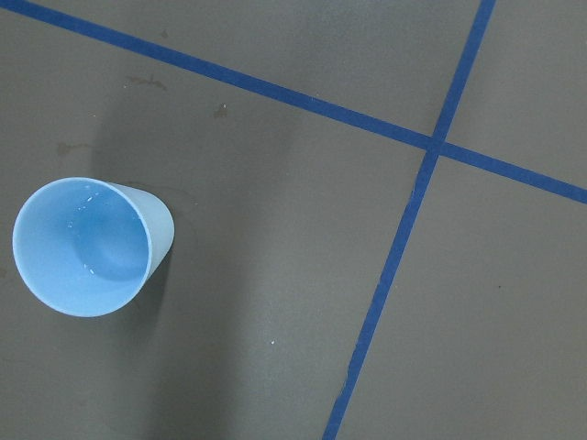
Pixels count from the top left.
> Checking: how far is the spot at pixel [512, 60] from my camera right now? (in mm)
299 millimetres.
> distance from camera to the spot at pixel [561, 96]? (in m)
0.30 metres.
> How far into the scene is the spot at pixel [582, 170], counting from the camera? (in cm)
31 centimetres.
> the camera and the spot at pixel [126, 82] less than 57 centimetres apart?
Yes.
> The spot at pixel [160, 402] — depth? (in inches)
13 inches.
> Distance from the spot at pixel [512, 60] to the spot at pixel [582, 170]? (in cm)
10 centimetres.
